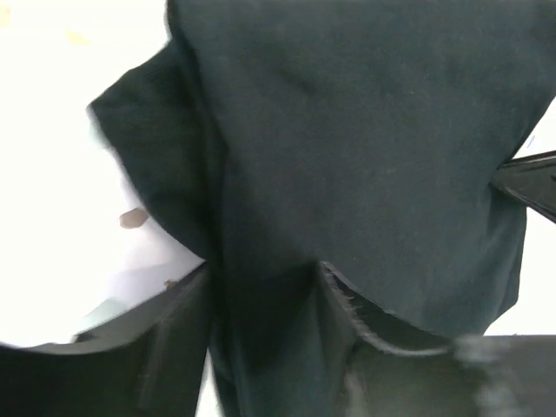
Between the black t-shirt at column 365, row 130 and the surface at column 142, row 25, what's closest to the camera?

The surface at column 142, row 25, it seems.

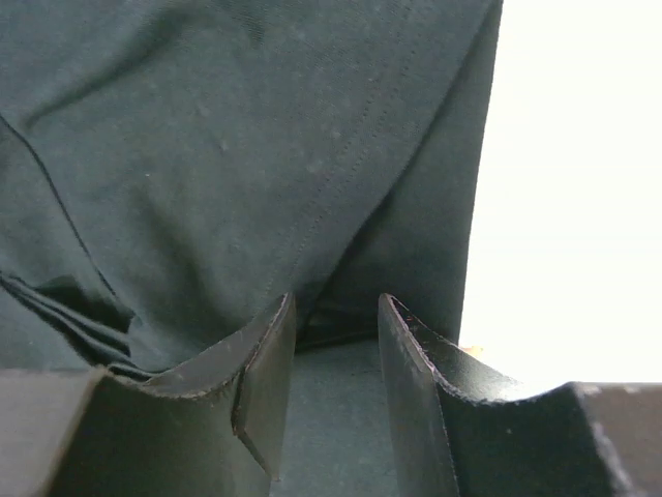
Between the surface at column 233, row 396 and the surface at column 529, row 367, what's closest to the camera?

The surface at column 233, row 396, it seems.

